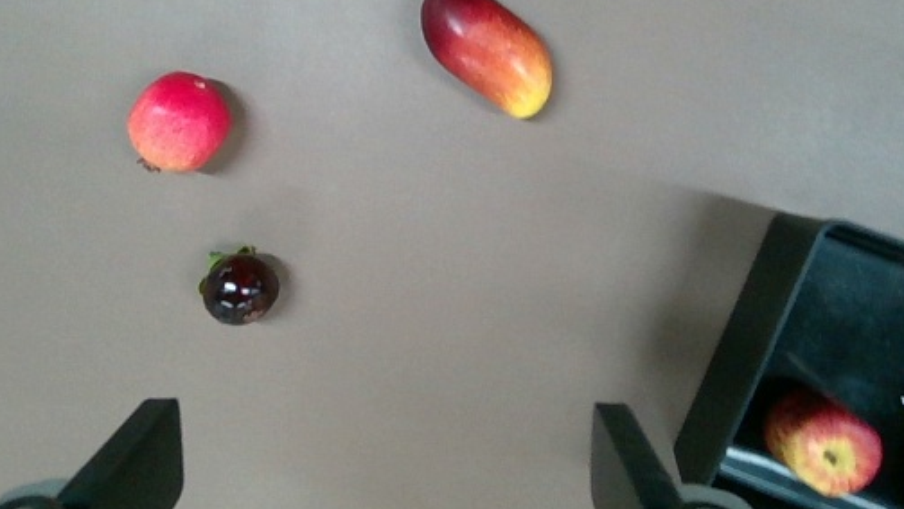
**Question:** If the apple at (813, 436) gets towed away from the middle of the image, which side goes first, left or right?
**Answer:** right

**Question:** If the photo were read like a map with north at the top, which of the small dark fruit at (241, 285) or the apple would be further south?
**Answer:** the apple

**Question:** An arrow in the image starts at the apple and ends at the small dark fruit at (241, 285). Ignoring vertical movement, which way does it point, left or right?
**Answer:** left

